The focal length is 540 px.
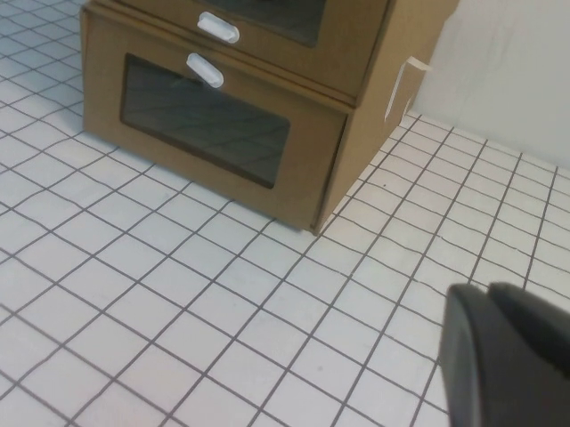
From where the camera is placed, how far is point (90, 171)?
554mm

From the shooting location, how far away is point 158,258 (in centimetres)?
47.6

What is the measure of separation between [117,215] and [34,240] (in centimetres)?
7.5

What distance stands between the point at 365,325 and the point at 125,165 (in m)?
0.300

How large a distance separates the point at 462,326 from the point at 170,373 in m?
0.323

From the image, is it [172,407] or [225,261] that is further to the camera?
[225,261]

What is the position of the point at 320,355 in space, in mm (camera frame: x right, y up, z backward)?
(33, -108, -426)

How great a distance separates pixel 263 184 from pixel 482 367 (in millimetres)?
449

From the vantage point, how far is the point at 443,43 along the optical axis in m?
0.734

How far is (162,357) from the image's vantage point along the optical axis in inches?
15.73

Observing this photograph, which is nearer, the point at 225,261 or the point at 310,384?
the point at 310,384

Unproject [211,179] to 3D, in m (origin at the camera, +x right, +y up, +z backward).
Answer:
(-0.068, 0.042, -0.553)

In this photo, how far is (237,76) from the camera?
488 millimetres

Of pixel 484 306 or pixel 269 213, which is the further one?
pixel 269 213

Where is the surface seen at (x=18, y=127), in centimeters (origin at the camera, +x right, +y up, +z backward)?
(-28.2, 10.0, -59.1)

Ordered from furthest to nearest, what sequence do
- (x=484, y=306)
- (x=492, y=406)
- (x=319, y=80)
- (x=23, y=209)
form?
(x=23, y=209) → (x=319, y=80) → (x=484, y=306) → (x=492, y=406)

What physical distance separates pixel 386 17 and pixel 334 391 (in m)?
0.282

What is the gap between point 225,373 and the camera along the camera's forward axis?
399 millimetres

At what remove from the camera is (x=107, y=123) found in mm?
581

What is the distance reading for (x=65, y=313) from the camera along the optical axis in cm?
41.5

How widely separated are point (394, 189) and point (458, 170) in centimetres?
11.4

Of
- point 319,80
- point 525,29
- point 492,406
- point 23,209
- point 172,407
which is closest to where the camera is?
point 492,406

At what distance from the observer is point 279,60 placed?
462mm
